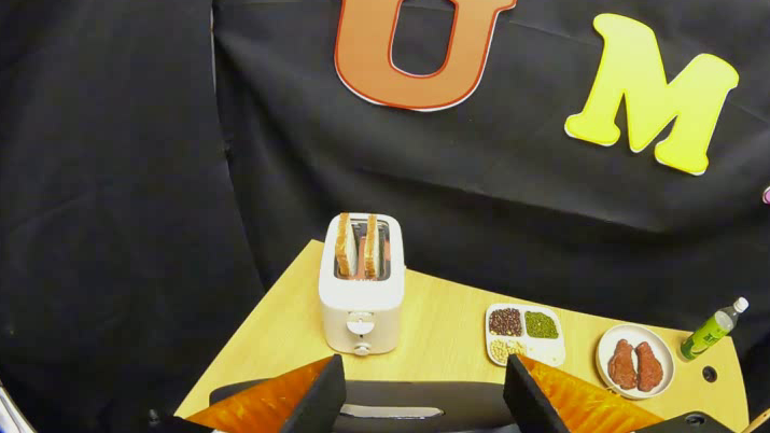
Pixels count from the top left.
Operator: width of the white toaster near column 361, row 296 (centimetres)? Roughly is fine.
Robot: 11 centimetres.
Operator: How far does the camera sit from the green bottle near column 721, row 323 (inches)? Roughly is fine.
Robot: 18 inches.
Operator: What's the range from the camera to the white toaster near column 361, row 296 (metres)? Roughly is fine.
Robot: 0.41 metres.
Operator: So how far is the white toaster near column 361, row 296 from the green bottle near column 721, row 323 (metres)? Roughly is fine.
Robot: 0.64 metres.
